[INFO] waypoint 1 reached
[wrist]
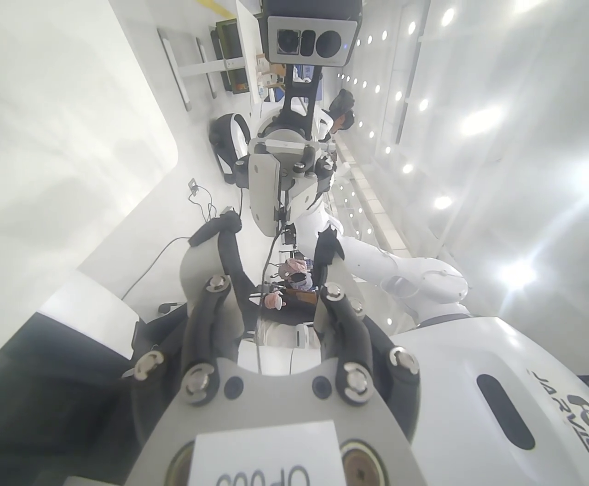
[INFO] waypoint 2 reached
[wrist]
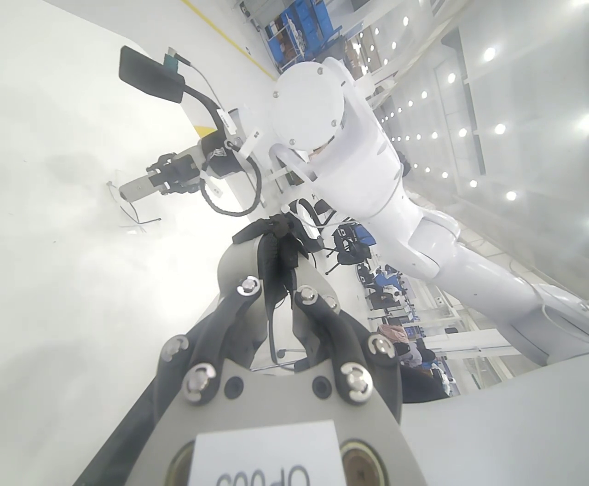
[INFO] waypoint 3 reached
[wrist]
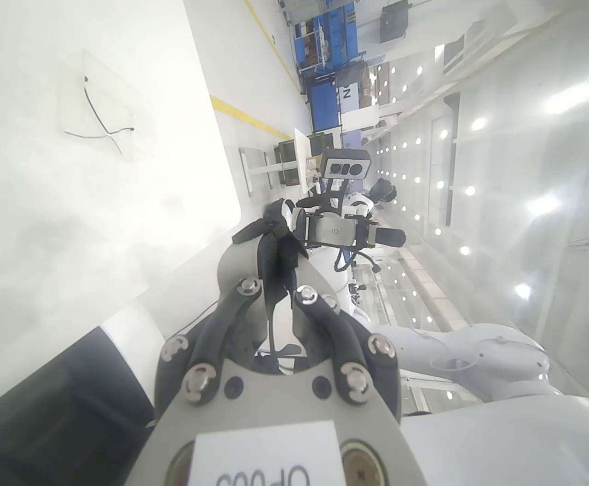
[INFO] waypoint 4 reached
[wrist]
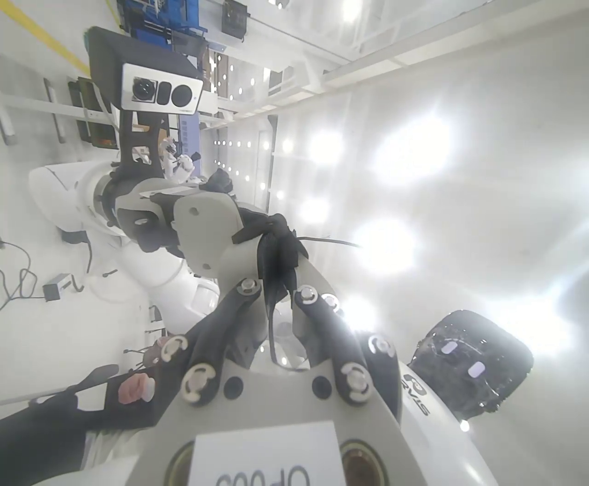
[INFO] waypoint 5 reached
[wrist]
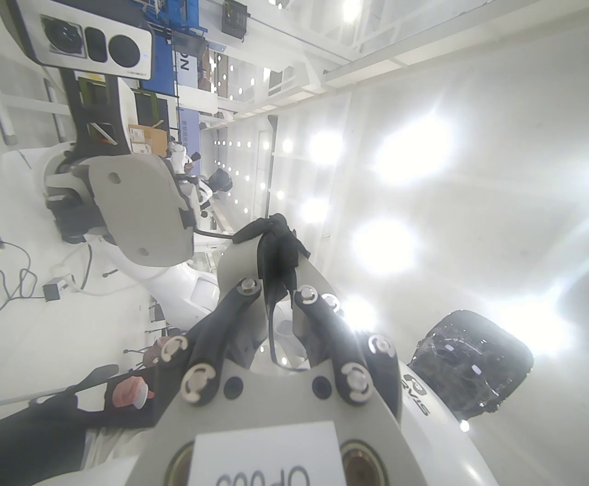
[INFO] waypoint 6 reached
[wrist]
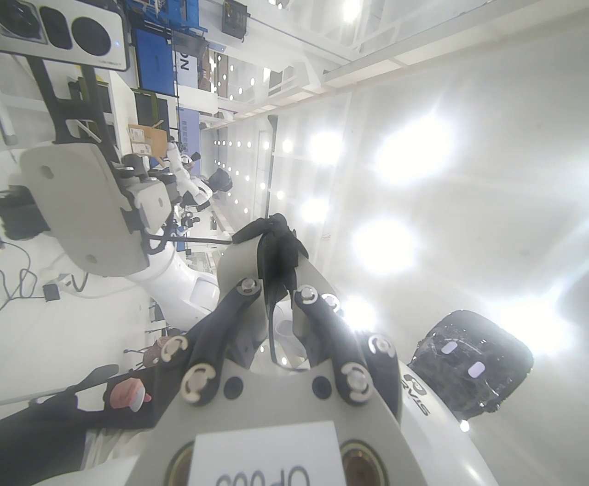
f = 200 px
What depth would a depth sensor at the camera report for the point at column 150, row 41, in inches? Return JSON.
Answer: {"value_in": 175.7}
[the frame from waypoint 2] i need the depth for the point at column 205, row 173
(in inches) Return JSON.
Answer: {"value_in": 10.2}
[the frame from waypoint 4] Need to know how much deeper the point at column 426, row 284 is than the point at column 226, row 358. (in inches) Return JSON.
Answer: {"value_in": 135.3}
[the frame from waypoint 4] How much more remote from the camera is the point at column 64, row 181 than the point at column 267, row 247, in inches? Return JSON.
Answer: {"value_in": 3.8}
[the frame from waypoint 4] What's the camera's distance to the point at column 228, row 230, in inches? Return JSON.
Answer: {"value_in": 5.4}
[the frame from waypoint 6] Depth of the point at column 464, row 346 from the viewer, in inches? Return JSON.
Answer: {"value_in": 17.1}
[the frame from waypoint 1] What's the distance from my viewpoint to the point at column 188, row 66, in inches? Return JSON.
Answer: {"value_in": 64.2}
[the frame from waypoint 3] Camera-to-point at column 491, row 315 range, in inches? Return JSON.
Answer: {"value_in": 165.0}
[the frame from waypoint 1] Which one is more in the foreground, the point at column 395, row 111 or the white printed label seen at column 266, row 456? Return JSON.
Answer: {"value": "white printed label seen at column 266, row 456"}
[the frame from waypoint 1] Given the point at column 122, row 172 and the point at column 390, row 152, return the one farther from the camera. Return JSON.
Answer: {"value": "point at column 390, row 152"}
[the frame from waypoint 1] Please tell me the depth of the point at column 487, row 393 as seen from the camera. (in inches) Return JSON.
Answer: {"value_in": 10.2}
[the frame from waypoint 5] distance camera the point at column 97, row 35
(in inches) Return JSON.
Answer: {"value_in": 4.8}
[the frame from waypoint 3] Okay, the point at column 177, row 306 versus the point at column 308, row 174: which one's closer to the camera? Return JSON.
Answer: {"value": "point at column 177, row 306"}
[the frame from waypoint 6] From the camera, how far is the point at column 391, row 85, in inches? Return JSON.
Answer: {"value_in": 160.7}
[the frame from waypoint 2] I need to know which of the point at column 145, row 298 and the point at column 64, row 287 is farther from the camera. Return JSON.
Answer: {"value": "point at column 145, row 298"}
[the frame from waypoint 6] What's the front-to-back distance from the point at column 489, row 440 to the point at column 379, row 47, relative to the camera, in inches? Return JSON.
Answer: {"value_in": 56.8}
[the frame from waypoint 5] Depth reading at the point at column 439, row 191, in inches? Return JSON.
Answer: {"value_in": 134.0}
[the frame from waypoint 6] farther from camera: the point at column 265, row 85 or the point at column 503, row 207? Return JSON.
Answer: {"value": "point at column 265, row 85"}
